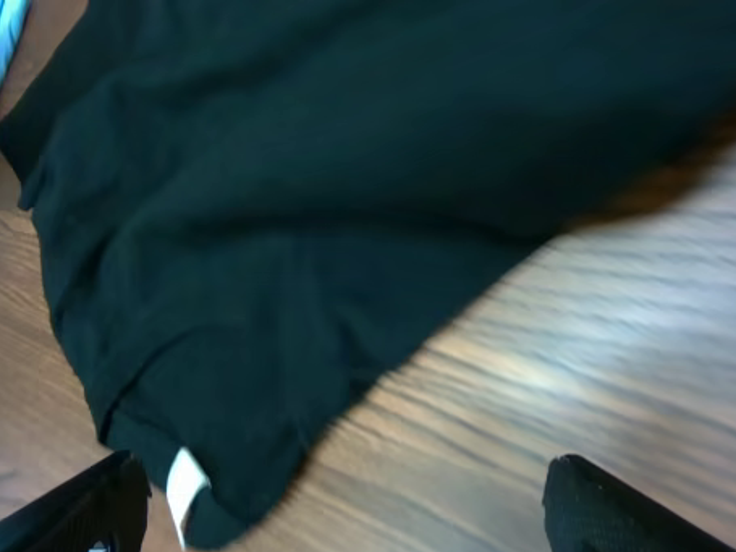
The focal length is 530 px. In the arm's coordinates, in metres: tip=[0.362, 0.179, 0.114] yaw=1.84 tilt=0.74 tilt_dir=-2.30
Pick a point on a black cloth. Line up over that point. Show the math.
Black cloth: at (240, 167)
Spot straight below the gripper: (487, 430)
Gap right in the image ≈ -0.100 m
Gap up in the image ≈ 0.115 m
Image right, in the arm's axes = (cos(yaw), sin(yaw)) = (cos(1.84), sin(1.84)) = (-0.266, 0.964)
Image up, in the arm's axes = (-sin(yaw), cos(yaw)) = (-0.964, -0.266)
Move = gap right × image right + gap up × image up = -0.100 × (-0.266, 0.964) + 0.115 × (-0.964, -0.266) = (-0.084, -0.127) m
Target = tip + move = (0.362, 0.179) + (-0.084, -0.127) = (0.278, 0.052) m
Distance to move = √((-0.084)² + (-0.127)²) = 0.152 m
Lined up to begin with (within 0.02 m)? 0.152 ≥ 0.02, so no
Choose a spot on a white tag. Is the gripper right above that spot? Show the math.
White tag: at (185, 479)
Spot straight below the gripper: (487, 430)
Gap right in the image ≈ -0.132 m
Gap up in the image ≈ -0.026 m
Image right, in the arm's axes = (cos(yaw), sin(yaw)) = (cos(1.84), sin(1.84)) = (-0.266, 0.964)
Image up, in the arm's axes = (-sin(yaw), cos(yaw)) = (-0.964, -0.266)
Move = gap right × image right + gap up × image up = -0.132 × (-0.266, 0.964) + (-0.026) × (-0.964, -0.266) = (0.060, -0.120) m
Target = tip + move = (0.362, 0.179) + (0.060, -0.120) = (0.422, 0.059) m
Distance to move = √(0.060² + (-0.120)²) = 0.134 m
Lined up (within 0.02 m)? 0.134 ≥ 0.02, so no
